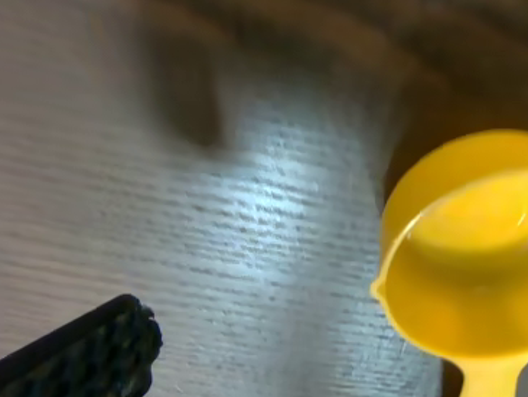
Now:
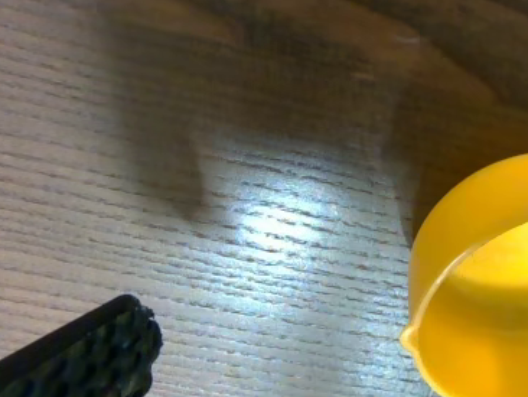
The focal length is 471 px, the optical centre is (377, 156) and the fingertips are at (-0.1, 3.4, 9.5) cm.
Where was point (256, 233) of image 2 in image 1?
[247, 206]
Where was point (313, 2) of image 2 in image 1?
[295, 7]
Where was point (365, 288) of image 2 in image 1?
[343, 254]
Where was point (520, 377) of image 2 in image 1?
[478, 329]
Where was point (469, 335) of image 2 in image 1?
[431, 292]
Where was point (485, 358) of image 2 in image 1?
[447, 313]
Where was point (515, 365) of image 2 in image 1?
[473, 319]
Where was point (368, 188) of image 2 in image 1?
[344, 167]
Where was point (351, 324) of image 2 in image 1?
[332, 286]
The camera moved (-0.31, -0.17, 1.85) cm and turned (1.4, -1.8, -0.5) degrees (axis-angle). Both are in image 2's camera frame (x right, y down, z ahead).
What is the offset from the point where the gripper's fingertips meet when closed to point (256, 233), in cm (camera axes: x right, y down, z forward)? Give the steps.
In image 1: (247, 206)
Lens distortion: small
Without the rotation = (247, 206) rotated by (-1.4, 1.8, 0.5) degrees = (262, 216)
Disparity in y = 216 - 233 = -17 px
Pixels from centre = 216 - 156 = 60 px
Depth = (focal length * move down - pixels from centre * move ahead) / disparity = (471 * (-0.17) - 60 * 1.85) / (-17) = (-80.07 - 111) / (-17) = -191.07 / (-17) = 11.2 cm
Right of the camera = (x - centre x) * depth / focal length = (256 - 377) * 11.2 / 471 = -2.9 cm
Down from the camera = (y - centre y) * depth / focal length = (233 - 156) * 11.2 / 471 = 1.8 cm
Offset = (right, down, depth) - fingertips = (-2.9, 1.8, 11.2) - (-0.1, 3.4, 9.5) = (-2.8, -1.6, 1.7) cm
Between the fingers? no
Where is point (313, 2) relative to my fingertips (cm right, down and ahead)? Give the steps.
In image 1: (295, 7)
Lens distortion: small
Without the rotation = (295, 7) rotated by (-1.4, 1.8, 0.5) degrees = (312, 20)
Disparity in y = 20 - 2 = 18 px
Pixels from centre = 20 - 156 = -136 px
Depth = (focal length * move down - pixels from centre * move ahead) / disparity = (471 * (-0.17) - (-136) * 1.85) / 18 = (-80.07 - (-251.6)) / 18 = 171.53 / 18 = 9.5 cm
Right of the camera = (x - centre x) * depth / focal length = (313 - 377) * 9.5 / 471 = -1.3 cm
Down from the camera = (y - centre y) * depth / focal length = (2 - 156) * 9.5 / 471 = -3.1 cm
Offset = (right, down, depth) - fingertips = (-1.3, -3.1, 9.5) - (-0.1, 3.4, 9.5) = (-1.2, -6.5, 0.0) cm
Between the fingers? no
